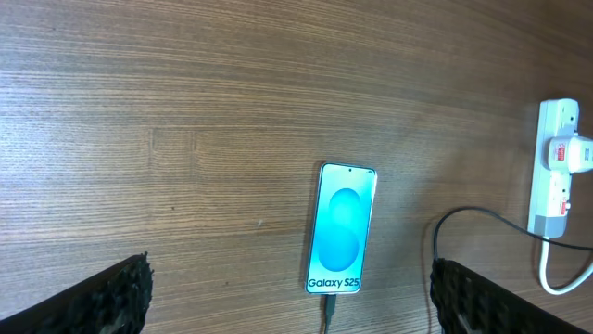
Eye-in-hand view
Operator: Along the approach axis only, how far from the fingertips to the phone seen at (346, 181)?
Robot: 8.8 inches from the fingertips.
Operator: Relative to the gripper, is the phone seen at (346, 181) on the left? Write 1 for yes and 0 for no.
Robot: 0
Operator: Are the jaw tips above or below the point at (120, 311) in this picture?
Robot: The jaw tips appear above the point at (120, 311) in the picture.
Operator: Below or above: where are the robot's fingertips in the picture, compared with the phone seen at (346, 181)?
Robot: In the picture, the robot's fingertips are below the phone seen at (346, 181).
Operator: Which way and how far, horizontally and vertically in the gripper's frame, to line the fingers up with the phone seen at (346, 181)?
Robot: You'd move 2.2 inches to the right and 3.5 inches down.
